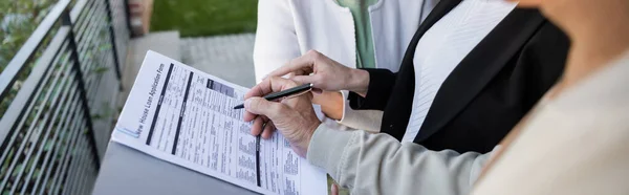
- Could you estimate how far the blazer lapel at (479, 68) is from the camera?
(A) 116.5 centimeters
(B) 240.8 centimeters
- A
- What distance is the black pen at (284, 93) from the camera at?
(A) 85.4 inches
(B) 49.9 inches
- B
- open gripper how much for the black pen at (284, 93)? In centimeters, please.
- 1.1 centimeters
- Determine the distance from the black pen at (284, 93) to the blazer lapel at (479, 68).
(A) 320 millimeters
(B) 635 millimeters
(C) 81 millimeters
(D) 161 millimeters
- A
